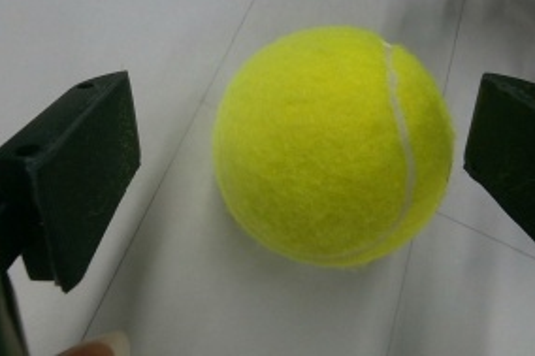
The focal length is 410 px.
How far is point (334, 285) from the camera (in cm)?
13.9
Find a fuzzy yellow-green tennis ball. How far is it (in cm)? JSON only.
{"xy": [334, 134], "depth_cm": 8.7}
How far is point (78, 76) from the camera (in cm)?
14.0
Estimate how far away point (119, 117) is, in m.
0.09
